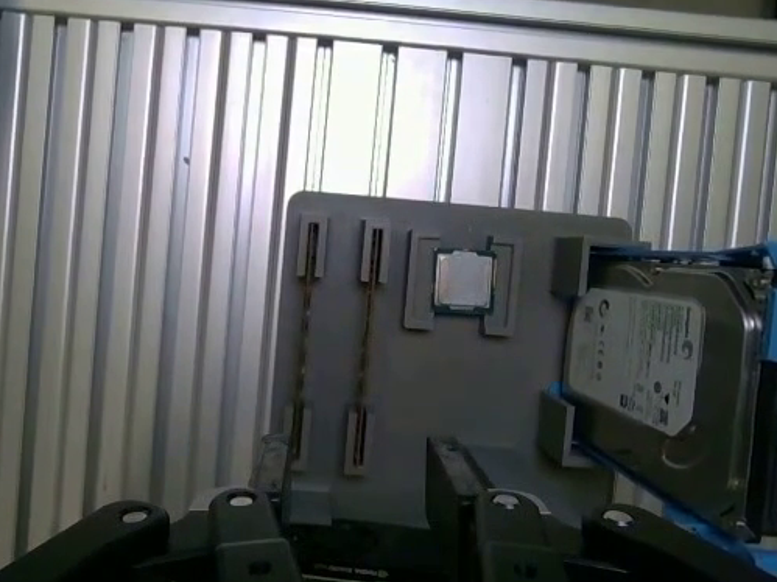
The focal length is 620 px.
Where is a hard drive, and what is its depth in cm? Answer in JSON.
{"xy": [657, 380], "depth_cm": 27.2}
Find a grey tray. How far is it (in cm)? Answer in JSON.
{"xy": [503, 396], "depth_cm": 36.5}
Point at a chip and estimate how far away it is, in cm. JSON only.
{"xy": [461, 280], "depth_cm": 35.2}
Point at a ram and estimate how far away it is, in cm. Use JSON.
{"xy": [365, 336], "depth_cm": 36.2}
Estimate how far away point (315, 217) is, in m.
0.351
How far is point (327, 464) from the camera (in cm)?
36.5
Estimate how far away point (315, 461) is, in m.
0.366
